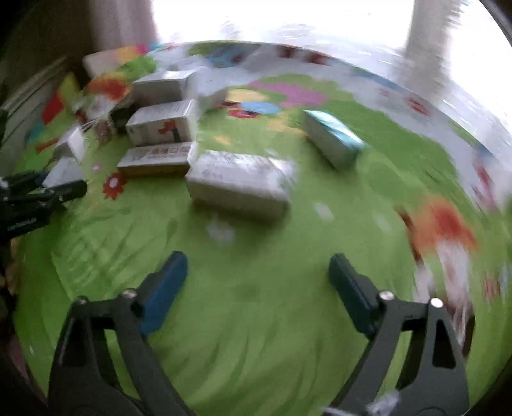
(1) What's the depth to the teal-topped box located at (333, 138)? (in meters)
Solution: 0.157 meters
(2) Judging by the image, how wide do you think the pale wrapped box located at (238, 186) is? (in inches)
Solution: 1.6 inches
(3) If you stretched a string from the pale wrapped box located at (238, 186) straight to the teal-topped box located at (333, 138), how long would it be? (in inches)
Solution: 3.8 inches
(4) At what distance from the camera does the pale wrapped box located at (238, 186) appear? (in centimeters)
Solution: 12.2 centimeters
